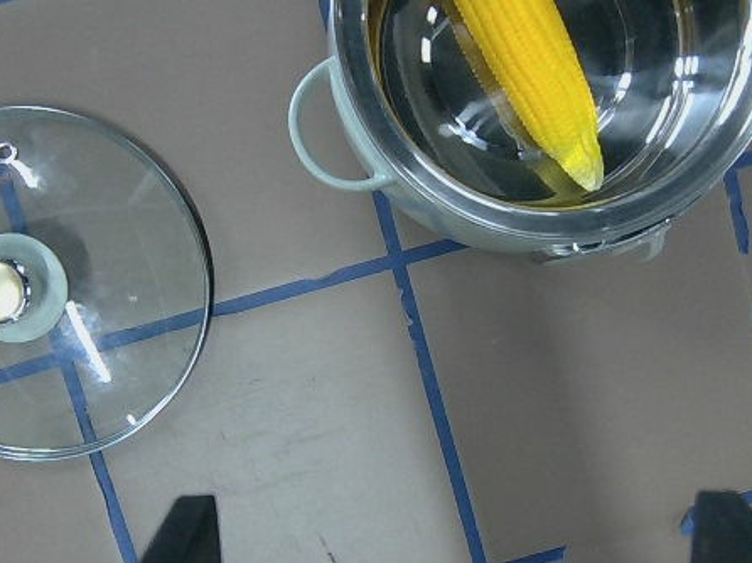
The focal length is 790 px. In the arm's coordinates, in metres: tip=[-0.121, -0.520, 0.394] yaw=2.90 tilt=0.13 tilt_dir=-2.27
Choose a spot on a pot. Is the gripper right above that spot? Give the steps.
Pot: pixel (675, 4)
Going straight down, the gripper lands at: (395, 328)
Offset right in the picture ≈ 0.171 m
Offset up in the picture ≈ 0.200 m
Picture right, in the arm's axes = (cos(yaw), sin(yaw)) = (cos(2.90), sin(2.90)) = (-0.971, 0.239)
Picture up, in the arm's axes = (-sin(yaw), cos(yaw)) = (-0.239, -0.971)
Move = offset right × picture right + offset up × picture up = 0.171 × (-0.971, 0.239) + 0.200 × (-0.239, -0.971) = (-0.214, -0.153) m
New position = tip + move = (-0.121, -0.520) + (-0.214, -0.153) = (-0.335, -0.673) m
Length of the move = √((-0.214)² + (-0.153)²) = 0.263 m
Lined up (within 0.02 m)? 0.263 ≥ 0.02, so no
